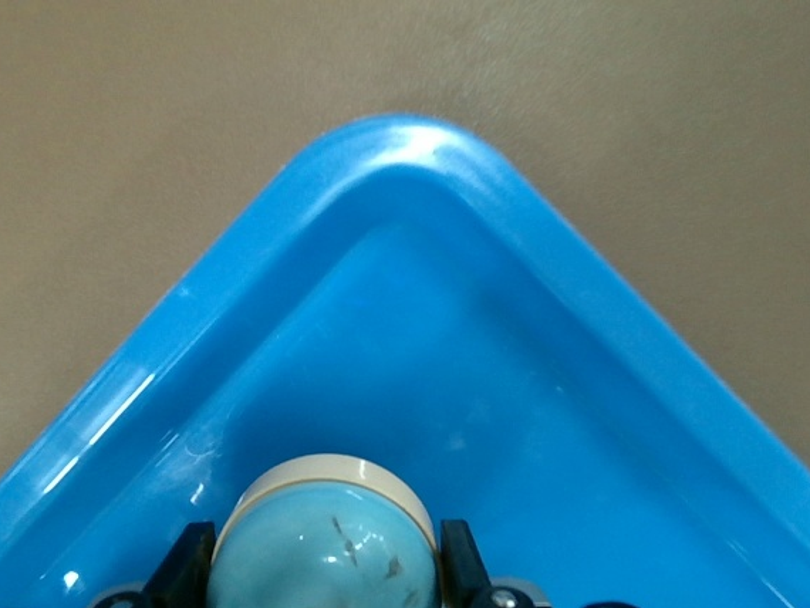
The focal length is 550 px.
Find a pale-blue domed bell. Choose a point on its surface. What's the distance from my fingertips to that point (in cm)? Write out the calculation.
Where the fingertips would meet: at (326, 543), depth ≈ 16.4 cm
Pale-blue domed bell: at (327, 570), depth ≈ 12.0 cm
Ahead = object depth - fingertip depth = 12.0 - 16.4 = -4.4 cm
Right of the fingertips ≈ 0.3 cm
Down from the fingertips ≈ -1.0 cm
Distance = sqrt(ahead^2 + right^2 + down^2) = sqrt((-4.4)^2 + 0.3^2 + (-1.0)^2) = 4.5 cm
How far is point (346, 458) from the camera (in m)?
0.150
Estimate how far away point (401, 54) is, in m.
0.161
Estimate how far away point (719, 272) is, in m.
0.166
